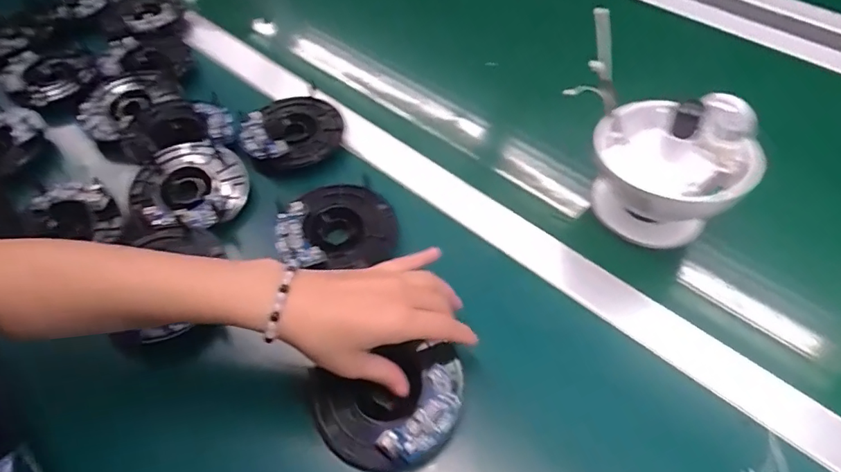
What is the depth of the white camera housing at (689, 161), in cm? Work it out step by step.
Opposite edges: (597, 163), (767, 163)
Real span ≈ 14.3 cm
Span in pixels = 767 - 597 = 170 px
Focal length ≈ 510 px
Depth = focal length × real span / span in pixels = 510 × 14.3 / 170 = 42.9 cm
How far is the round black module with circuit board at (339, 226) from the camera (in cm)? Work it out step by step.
Opposite edges: (301, 226), (398, 226)
Real span ≈ 8.4 cm
Span in pixels = 398 - 301 = 97 px
Depth = focal length × real span / span in pixels = 510 × 8.4 / 97 = 44.2 cm
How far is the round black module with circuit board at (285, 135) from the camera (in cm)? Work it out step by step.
Opposite edges: (238, 134), (343, 134)
Real span ≈ 10.5 cm
Span in pixels = 343 - 238 = 105 px
Depth = focal length × real span / span in pixels = 510 × 10.5 / 105 = 51.0 cm
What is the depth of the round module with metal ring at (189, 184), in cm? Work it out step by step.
Opposite edges: (130, 189), (250, 189)
Real span ≈ 11.0 cm
Span in pixels = 250 - 130 = 120 px
Depth = focal length × real span / span in pixels = 510 × 11.0 / 120 = 46.8 cm
